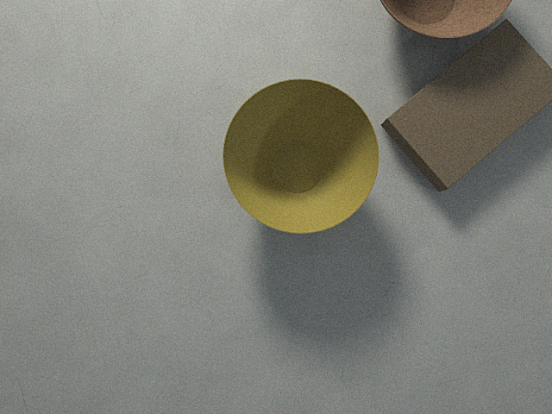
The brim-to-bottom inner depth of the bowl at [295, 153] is 8.2 centimeters.
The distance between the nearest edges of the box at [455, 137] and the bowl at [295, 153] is 5.2 centimeters.
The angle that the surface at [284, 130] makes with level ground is 51 deg.
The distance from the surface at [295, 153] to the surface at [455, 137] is 20.0 centimeters.
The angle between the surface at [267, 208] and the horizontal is 57 deg.
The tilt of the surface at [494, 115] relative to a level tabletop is 0 deg.
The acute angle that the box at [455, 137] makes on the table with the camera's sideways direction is 40 deg.
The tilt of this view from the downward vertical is 4 deg.
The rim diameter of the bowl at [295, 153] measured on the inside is 17.4 centimeters.
